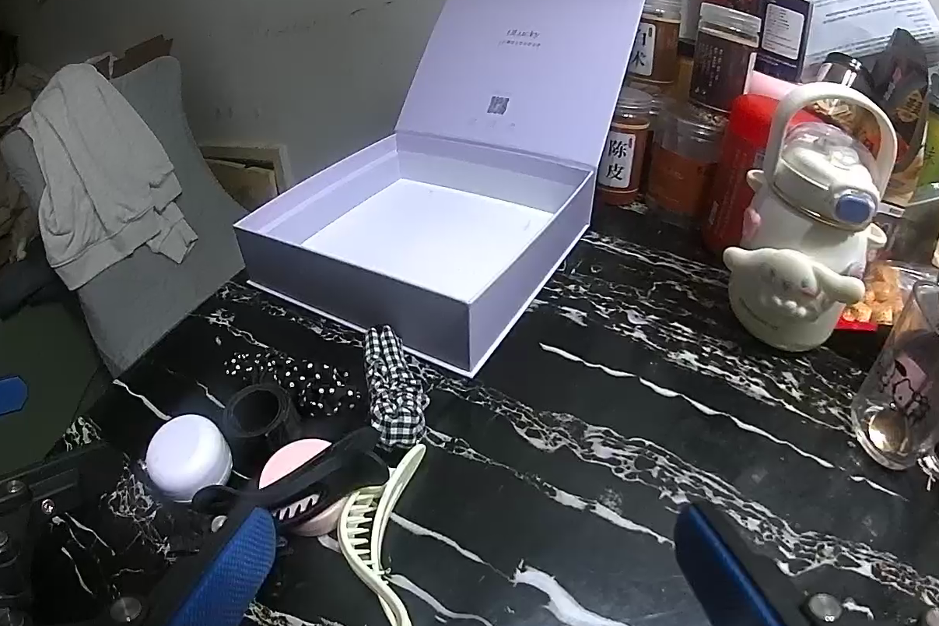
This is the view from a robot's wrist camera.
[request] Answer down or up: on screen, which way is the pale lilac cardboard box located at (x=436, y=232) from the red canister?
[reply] Down
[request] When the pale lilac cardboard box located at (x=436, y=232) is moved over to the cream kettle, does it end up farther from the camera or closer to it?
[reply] Closer
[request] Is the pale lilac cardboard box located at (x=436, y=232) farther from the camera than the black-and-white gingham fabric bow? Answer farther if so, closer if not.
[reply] Farther
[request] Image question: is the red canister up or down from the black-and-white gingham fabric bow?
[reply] Up
